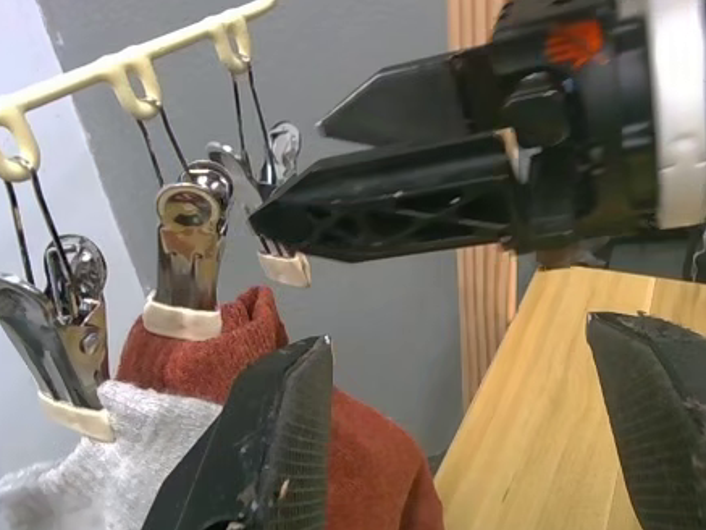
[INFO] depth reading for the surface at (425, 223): 152 mm
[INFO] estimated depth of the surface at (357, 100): 198 mm
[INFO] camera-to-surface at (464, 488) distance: 369 mm
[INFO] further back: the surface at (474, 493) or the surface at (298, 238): the surface at (474, 493)
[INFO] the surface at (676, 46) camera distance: 133 mm
